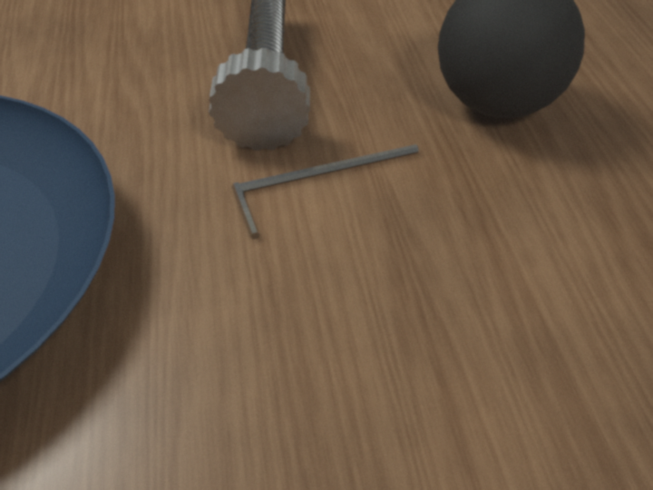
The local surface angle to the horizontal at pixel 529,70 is 77°.
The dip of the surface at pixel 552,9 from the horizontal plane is 37°.
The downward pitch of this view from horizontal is 47°.
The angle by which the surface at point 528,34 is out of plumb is 40°.
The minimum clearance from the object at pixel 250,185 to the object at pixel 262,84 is 15 mm.
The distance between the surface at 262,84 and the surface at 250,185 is 37 mm.
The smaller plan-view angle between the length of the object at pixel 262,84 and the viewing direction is 1°.
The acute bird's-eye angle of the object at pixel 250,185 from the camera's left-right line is 19°.
